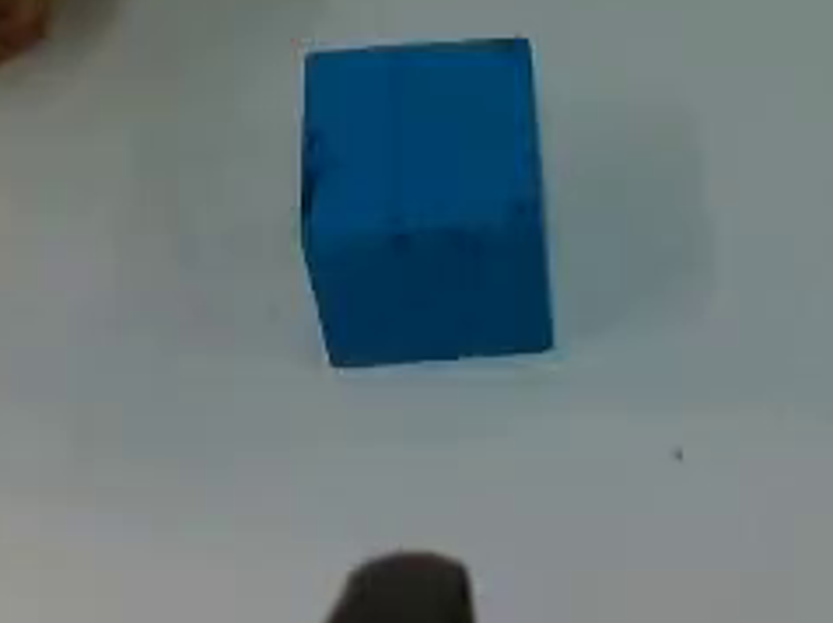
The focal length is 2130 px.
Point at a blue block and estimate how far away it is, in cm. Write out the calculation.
Location: (418, 180)
Opposite edges: (410, 48), (432, 359)
Span in the image = √((432 - 410)² + (359 - 48)²) = 312 px
True span ≈ 6.7 cm
Depth = focal length × true span / span in the image = 2130 × 6.7 / 312 = 45.7 cm
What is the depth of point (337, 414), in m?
0.457
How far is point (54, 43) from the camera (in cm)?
53.0
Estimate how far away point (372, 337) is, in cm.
45.6
